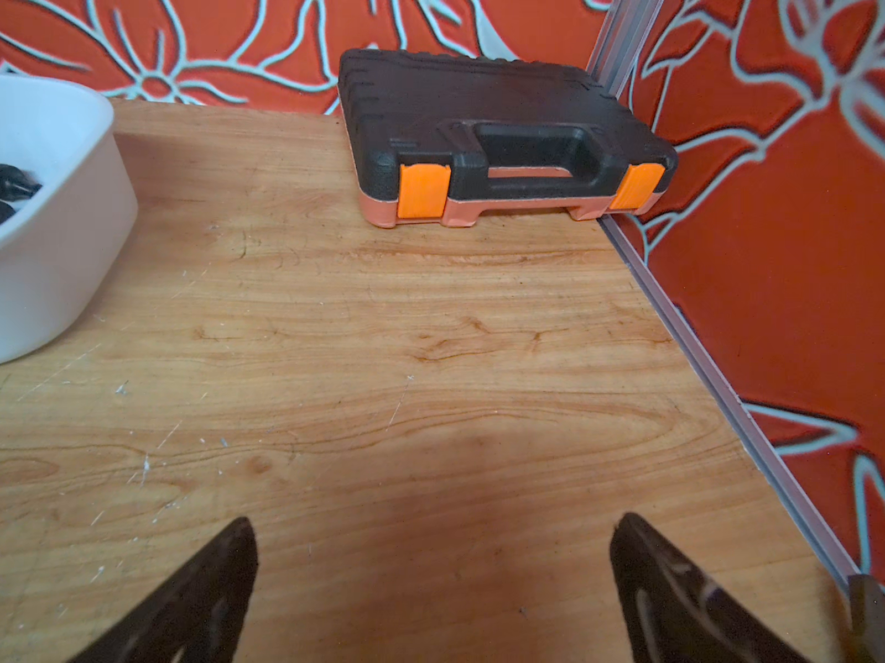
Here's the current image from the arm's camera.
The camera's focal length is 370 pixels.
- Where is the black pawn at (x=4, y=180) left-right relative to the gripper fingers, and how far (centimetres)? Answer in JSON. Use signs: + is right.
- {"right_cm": -27.6}
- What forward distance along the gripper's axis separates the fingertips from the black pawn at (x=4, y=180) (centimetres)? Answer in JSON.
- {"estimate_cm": 18.2}
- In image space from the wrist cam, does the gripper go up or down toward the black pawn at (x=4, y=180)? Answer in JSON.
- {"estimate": "up"}
